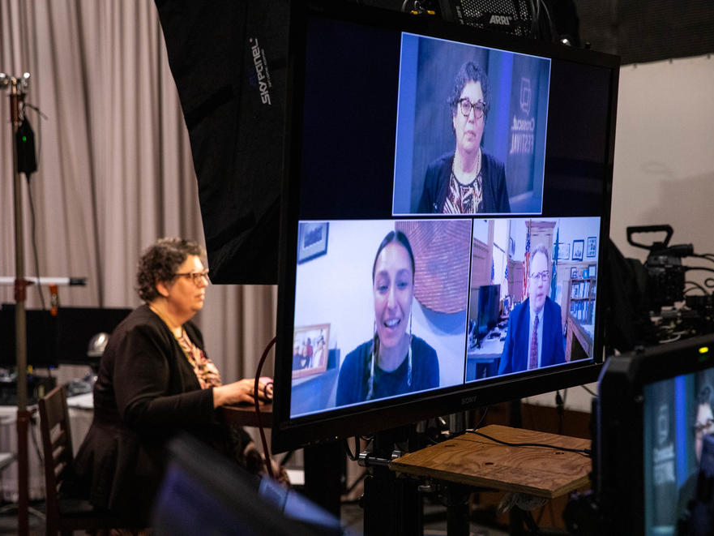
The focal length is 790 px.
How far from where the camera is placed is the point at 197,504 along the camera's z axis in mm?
584

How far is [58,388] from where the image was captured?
2996mm

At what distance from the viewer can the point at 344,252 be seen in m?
1.37

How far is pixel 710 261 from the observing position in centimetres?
341

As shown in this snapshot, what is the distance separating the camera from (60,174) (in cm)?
469

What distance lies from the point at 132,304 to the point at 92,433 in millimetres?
1806

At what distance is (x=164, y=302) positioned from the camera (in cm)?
306

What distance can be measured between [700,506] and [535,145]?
1.00 m

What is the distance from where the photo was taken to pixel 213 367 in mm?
3199

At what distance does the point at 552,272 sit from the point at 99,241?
3.54 m

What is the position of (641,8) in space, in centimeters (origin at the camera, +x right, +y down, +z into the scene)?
(137, -125, 378)

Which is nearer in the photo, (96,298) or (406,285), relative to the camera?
(406,285)

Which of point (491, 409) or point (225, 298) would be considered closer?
point (491, 409)

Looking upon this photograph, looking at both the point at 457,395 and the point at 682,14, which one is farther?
the point at 682,14

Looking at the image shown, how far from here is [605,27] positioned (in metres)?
3.84

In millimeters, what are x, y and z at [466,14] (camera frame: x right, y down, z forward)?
(245, -568, 1761)

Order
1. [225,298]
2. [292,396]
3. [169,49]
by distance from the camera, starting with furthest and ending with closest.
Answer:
[225,298] → [169,49] → [292,396]

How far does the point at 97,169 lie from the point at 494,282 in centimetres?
361

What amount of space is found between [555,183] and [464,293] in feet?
1.34

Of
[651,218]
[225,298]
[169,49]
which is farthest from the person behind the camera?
[225,298]

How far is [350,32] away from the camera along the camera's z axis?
1.35 metres

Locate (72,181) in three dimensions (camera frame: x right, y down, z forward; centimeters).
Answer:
(-171, -52, 472)

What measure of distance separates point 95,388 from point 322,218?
6.23 feet
